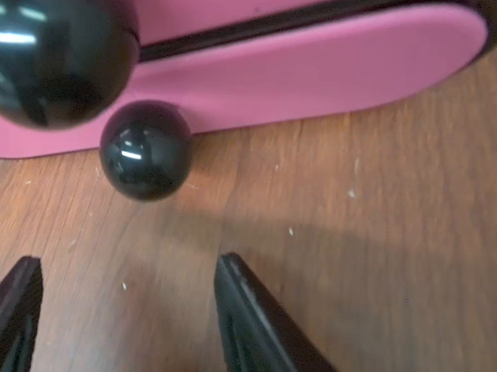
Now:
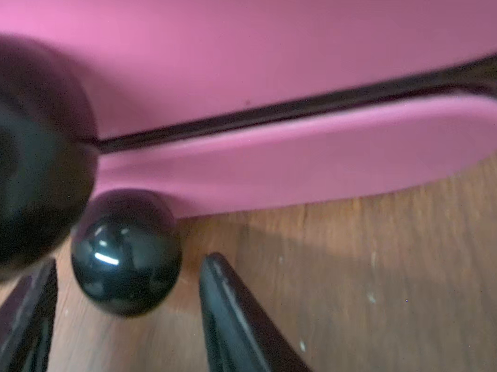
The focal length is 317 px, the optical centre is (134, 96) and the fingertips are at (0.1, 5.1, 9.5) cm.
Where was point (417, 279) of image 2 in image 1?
[392, 178]
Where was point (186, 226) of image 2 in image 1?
[198, 138]
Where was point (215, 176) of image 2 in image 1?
[224, 88]
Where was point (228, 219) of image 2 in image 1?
[233, 134]
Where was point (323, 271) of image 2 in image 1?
[313, 174]
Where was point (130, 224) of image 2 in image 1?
[150, 127]
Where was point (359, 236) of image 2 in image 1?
[346, 147]
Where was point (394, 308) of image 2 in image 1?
[372, 201]
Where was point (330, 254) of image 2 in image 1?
[320, 161]
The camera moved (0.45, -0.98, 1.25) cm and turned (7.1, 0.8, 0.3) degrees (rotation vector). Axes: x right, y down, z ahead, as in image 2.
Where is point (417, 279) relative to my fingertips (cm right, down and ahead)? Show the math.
Match in image 1: (392, 178)
Lens distortion: small, but non-square pixels can throw off triangulation
Estimated depth ≈ 8.5 cm
Right of the camera ≈ 7.7 cm
Down from the camera ≈ 4.6 cm
Offset = (right, down, depth) - fingertips = (7.7, 4.6, 8.5) - (0.1, 5.1, 9.5) = (7.6, -0.5, -1.0) cm
Would the fingertips close on that exact spot? no
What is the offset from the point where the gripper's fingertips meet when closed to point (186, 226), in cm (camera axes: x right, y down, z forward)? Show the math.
Match in image 1: (198, 138)
Lens distortion: small, but non-square pixels can throw off triangulation
Estimated depth ≈ 11.3 cm
Right of the camera ≈ 1.9 cm
Down from the camera ≈ 4.4 cm
Offset = (right, down, depth) - fingertips = (1.9, 4.4, 11.3) - (0.1, 5.1, 9.5) = (1.8, -0.7, 1.8) cm
Would the fingertips close on that exact spot? no
